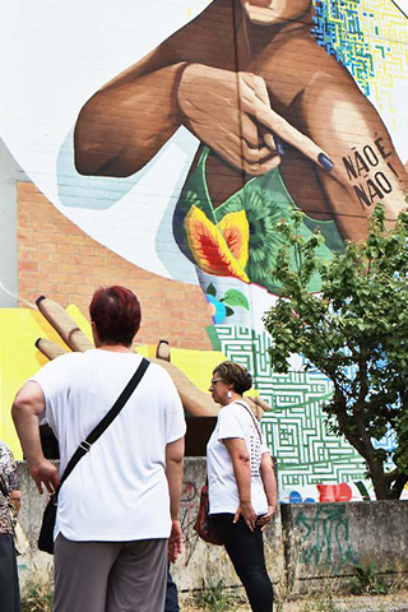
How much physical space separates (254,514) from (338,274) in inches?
227

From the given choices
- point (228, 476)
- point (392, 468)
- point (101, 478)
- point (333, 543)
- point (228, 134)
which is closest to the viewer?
point (101, 478)

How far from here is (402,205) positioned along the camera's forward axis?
1982 centimetres

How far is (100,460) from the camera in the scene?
5010mm

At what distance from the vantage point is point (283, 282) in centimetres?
1388

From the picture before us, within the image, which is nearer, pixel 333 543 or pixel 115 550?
pixel 115 550

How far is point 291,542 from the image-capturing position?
459 inches

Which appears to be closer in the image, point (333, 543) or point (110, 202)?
point (333, 543)

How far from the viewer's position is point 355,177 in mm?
19623

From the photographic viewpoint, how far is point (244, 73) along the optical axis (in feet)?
61.1

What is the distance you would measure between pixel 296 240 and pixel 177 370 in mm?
3530

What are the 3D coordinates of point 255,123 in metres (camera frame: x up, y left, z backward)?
(2.81, -0.80, -18.64)

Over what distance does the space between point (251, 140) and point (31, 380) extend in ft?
44.9

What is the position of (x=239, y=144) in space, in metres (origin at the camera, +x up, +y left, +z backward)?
(2.44, -0.53, -18.38)

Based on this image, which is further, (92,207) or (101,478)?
(92,207)

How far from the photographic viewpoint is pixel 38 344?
1593 cm

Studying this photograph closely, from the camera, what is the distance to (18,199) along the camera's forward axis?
1627 centimetres

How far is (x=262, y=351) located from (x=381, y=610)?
7.62 meters

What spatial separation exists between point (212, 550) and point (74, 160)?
275 inches

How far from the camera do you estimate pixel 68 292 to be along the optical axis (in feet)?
53.8

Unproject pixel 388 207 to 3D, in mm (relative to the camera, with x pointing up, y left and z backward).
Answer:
(1604, -2981, -19812)

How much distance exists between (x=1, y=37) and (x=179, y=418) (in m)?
12.3

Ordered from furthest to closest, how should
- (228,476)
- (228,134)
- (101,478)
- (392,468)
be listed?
(228,134)
(392,468)
(228,476)
(101,478)
